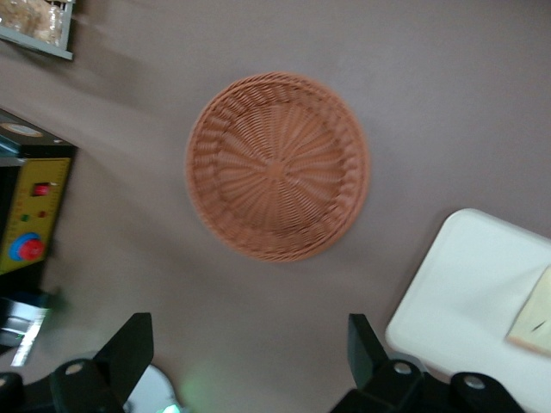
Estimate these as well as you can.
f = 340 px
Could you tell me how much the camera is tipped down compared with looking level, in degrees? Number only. 75
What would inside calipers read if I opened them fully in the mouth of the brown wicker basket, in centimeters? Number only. 27.4
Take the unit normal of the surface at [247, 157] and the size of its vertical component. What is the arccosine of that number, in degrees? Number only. 1
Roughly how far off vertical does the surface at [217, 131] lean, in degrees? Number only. 38
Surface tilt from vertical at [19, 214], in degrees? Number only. 1
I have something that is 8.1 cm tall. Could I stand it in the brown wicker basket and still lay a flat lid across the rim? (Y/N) N
